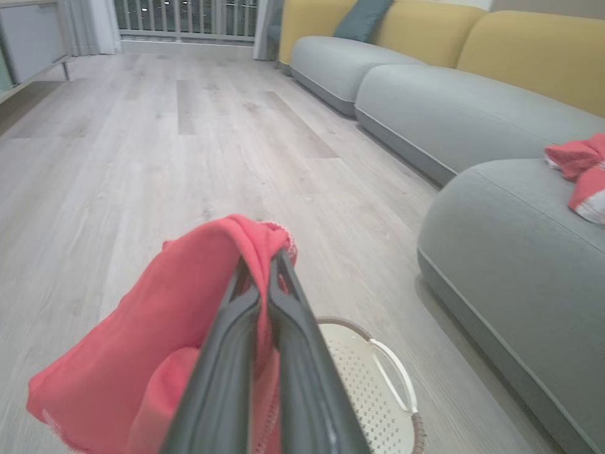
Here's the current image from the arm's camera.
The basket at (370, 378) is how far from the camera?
517 mm
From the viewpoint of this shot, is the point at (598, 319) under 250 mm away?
No
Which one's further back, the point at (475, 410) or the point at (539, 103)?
The point at (539, 103)
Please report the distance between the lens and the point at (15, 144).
1216 mm
